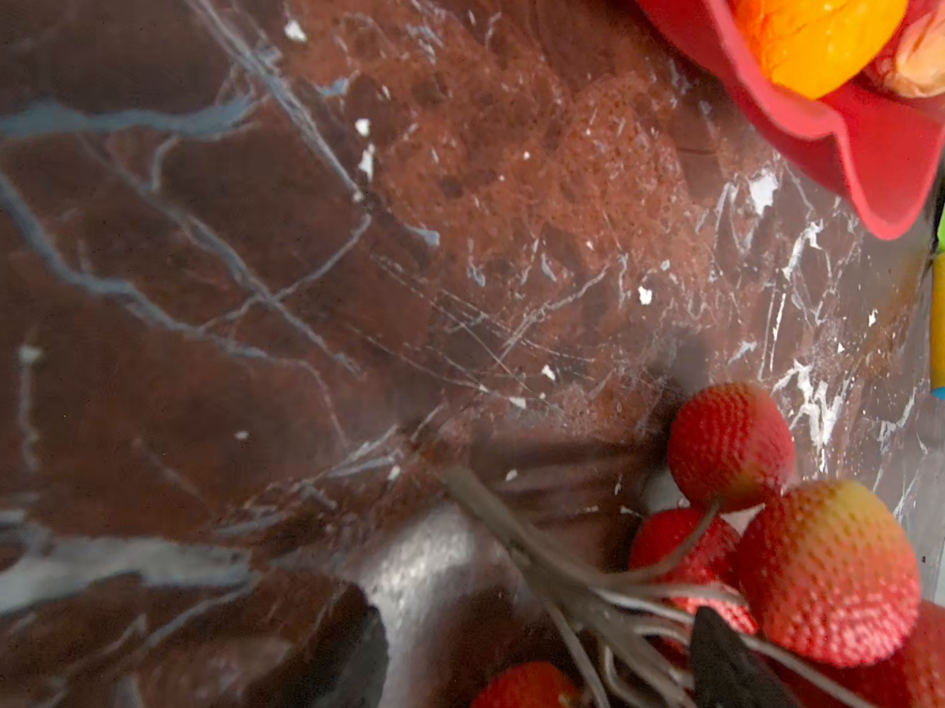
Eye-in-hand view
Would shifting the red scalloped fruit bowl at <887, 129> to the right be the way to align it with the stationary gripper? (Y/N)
N
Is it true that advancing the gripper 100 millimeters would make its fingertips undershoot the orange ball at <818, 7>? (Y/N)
N
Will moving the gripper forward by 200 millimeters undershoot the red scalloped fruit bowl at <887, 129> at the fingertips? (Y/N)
N
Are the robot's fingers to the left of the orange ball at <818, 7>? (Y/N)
Y
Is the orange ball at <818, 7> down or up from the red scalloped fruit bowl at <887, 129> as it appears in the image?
up
